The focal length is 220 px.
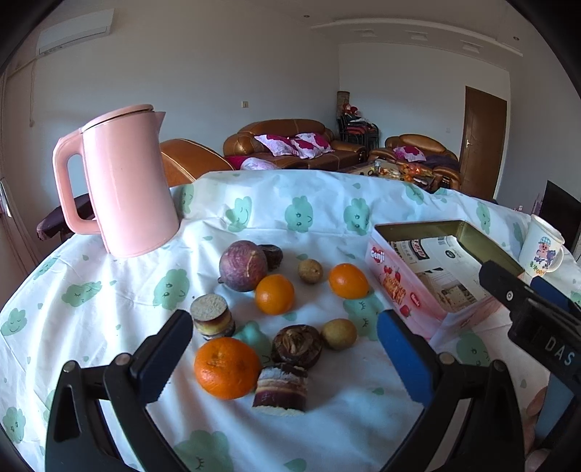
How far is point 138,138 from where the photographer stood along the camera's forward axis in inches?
8.97

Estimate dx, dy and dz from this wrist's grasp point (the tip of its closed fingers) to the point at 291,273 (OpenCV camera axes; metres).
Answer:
(0.009, -0.006, 0.120)

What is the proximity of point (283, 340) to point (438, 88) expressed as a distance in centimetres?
472.0

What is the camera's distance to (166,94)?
1.639 m

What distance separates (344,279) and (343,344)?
67 millimetres

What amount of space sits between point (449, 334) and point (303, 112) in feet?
12.769

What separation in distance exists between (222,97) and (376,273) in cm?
277.6

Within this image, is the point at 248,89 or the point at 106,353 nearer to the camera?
the point at 106,353

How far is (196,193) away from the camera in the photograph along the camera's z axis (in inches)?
14.28

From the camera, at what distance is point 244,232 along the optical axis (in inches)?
13.05

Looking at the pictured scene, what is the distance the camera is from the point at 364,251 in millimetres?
285

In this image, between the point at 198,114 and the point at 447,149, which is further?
the point at 447,149

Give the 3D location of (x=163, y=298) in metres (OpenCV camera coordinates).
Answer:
(-0.125, 0.052, 0.201)

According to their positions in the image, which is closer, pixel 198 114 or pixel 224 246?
pixel 224 246

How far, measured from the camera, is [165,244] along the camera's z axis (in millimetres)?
307

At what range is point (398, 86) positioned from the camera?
2955 millimetres

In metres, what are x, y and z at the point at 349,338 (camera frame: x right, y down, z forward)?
(0.051, 0.070, 0.159)

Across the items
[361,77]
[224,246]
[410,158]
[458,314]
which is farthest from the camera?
[361,77]

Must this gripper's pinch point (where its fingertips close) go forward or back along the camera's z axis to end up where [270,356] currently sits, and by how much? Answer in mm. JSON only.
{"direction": "forward", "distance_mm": 34}

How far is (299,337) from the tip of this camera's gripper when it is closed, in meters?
0.041

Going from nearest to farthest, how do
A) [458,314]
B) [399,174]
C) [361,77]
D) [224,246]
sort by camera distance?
[458,314] → [224,246] → [399,174] → [361,77]

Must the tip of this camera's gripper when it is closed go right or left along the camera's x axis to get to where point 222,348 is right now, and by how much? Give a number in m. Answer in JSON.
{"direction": "left", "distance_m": 0.041}

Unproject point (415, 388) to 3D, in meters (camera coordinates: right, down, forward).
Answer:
(0.048, 0.051, 0.058)

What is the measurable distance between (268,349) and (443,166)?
376.3 cm

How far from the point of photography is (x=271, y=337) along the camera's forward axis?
0.181 m

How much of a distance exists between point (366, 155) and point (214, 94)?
8.559 feet

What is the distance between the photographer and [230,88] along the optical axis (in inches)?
84.63
